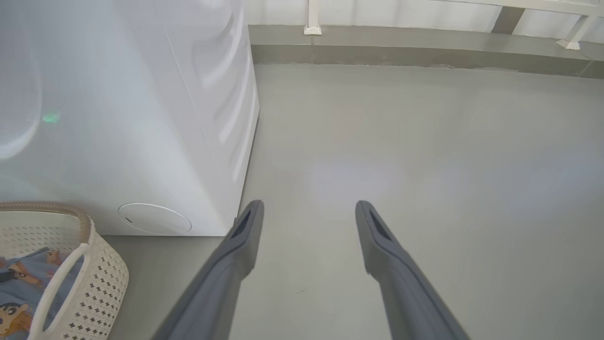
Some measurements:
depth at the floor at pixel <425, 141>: 23.5 in
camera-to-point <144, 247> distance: 16.1 in
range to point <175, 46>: 8.4 in
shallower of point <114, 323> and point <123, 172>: point <123, 172>
